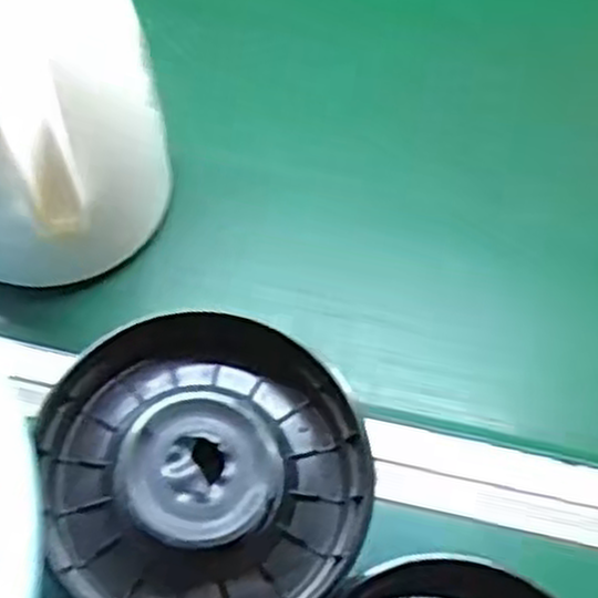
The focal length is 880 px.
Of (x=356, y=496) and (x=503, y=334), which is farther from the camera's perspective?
(x=503, y=334)

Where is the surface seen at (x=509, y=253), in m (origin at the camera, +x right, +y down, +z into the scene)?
(0.211, -0.045, 0.917)

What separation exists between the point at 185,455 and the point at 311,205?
0.529 metres

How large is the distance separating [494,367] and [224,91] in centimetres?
39.3

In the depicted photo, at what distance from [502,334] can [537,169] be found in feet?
0.548

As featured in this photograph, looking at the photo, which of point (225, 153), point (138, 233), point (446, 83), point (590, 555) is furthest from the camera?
point (446, 83)

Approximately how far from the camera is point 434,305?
0.922 m

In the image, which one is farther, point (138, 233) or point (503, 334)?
point (503, 334)

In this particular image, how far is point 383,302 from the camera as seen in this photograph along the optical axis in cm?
91.3

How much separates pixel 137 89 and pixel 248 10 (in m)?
0.352

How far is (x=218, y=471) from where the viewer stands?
1.182 feet

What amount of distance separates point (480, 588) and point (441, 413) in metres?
0.514

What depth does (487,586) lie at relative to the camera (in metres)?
0.416

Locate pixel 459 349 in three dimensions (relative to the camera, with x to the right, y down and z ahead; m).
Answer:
(0.163, 0.053, 0.925)

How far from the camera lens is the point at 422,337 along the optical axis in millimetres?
925

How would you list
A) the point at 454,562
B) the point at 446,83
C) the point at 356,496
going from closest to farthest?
1. the point at 356,496
2. the point at 454,562
3. the point at 446,83

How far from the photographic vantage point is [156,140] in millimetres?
507

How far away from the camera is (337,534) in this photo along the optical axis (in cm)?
37.1

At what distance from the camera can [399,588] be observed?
418 mm

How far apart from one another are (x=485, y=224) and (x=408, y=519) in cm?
48.4

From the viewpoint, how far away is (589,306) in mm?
911

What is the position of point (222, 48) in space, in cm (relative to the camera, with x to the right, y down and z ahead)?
(-6.8, -21.9, 77.6)

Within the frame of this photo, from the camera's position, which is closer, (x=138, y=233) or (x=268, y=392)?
(x=268, y=392)
